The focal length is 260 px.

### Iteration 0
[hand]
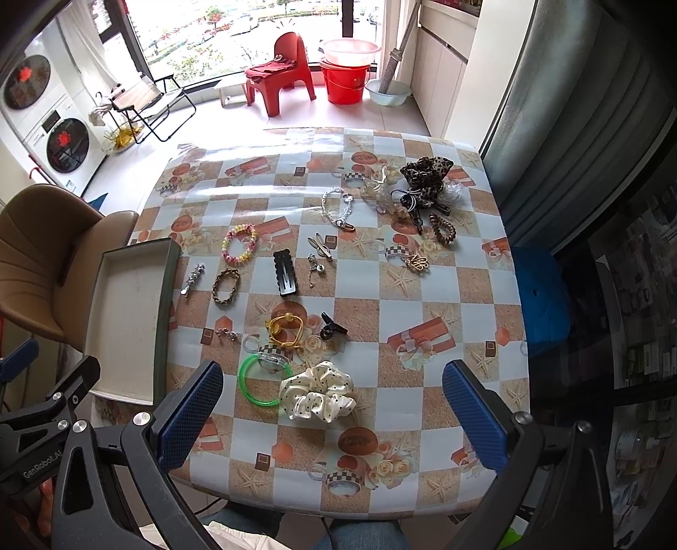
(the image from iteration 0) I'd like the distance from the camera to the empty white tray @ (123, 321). about 0.371 m

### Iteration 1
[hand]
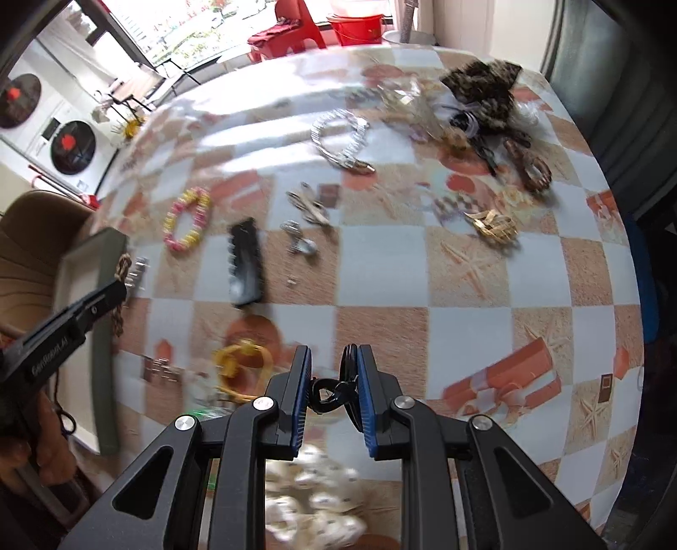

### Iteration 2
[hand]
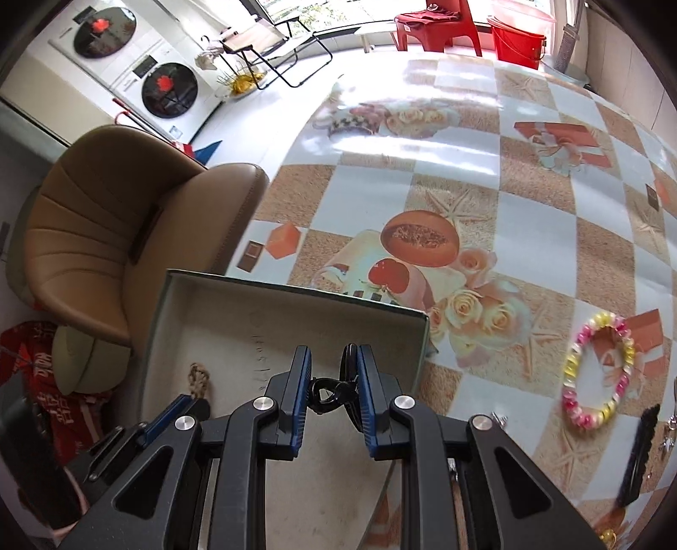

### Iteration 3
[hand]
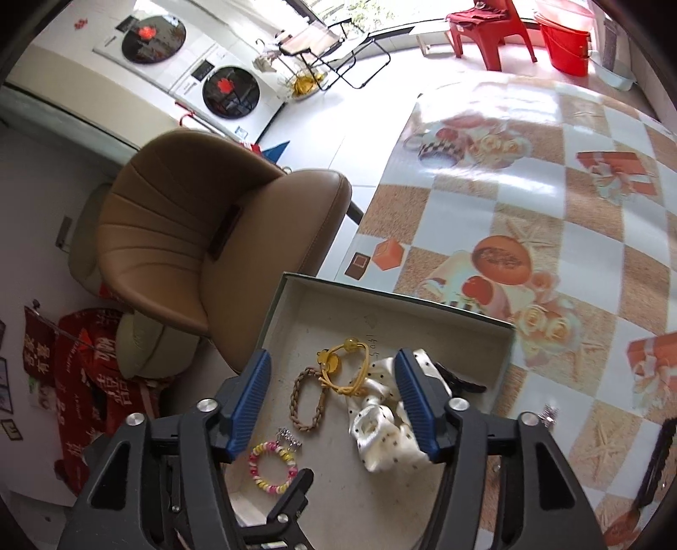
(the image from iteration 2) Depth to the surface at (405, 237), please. about 0.166 m
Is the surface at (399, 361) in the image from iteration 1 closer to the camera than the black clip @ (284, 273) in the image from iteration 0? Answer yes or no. yes

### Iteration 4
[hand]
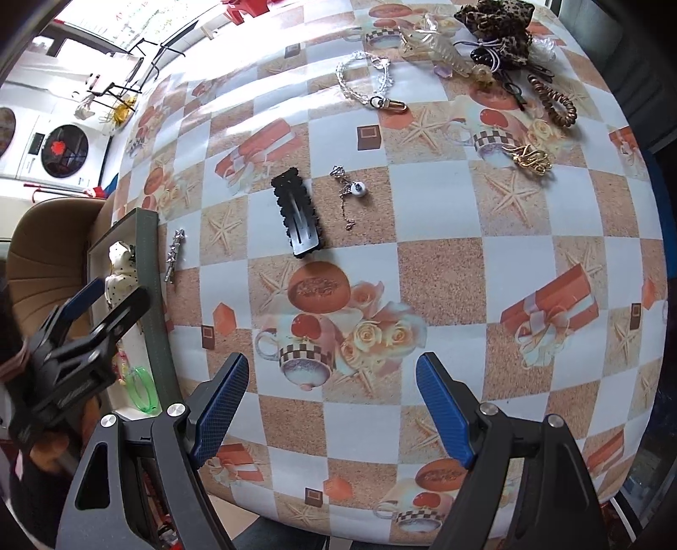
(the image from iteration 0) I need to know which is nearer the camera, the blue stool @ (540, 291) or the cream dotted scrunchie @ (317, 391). the cream dotted scrunchie
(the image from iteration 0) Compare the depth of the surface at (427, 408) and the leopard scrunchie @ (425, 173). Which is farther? the leopard scrunchie @ (425, 173)
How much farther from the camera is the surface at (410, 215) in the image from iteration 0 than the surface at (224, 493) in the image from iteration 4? 0.187 m
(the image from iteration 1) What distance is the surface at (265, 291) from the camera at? about 0.203 m
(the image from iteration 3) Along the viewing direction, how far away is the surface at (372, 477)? about 0.174 m
